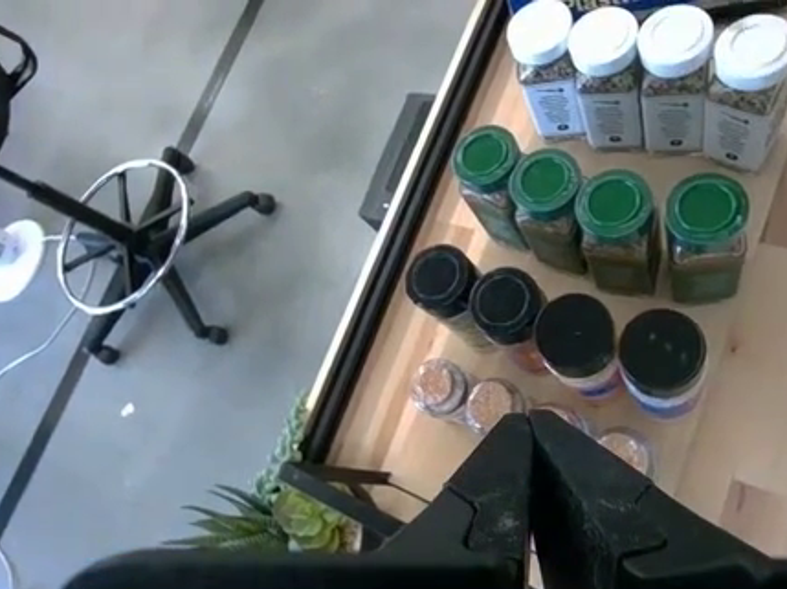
> Hey, how wide's the green-lidded jar at 707,217?
approx. 4.1 cm
> how far away is the white-lidded jar at 674,43 from the camera in this shot
approx. 36.4 cm
> What's the depth to the spice jar at 617,210?
approx. 34.3 cm
> Tell me how far into the scene the green-lidded jar at 707,217 sits, measured from the camera.
approx. 32.5 cm
